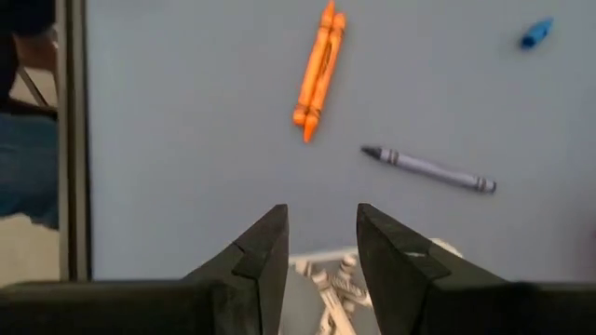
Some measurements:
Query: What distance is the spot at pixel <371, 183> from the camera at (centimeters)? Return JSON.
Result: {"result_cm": 21.1}
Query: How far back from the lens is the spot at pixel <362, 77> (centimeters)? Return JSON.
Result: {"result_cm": 21.7}
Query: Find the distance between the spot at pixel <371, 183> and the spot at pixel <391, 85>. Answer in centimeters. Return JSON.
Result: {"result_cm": 7.2}
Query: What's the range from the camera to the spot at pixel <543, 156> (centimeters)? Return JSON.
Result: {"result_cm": 20.8}
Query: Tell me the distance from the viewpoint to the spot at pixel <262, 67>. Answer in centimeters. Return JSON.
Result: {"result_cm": 22.0}
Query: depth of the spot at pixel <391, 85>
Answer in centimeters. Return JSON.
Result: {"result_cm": 21.6}
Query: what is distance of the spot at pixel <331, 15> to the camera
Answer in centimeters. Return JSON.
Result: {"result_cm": 21.3}
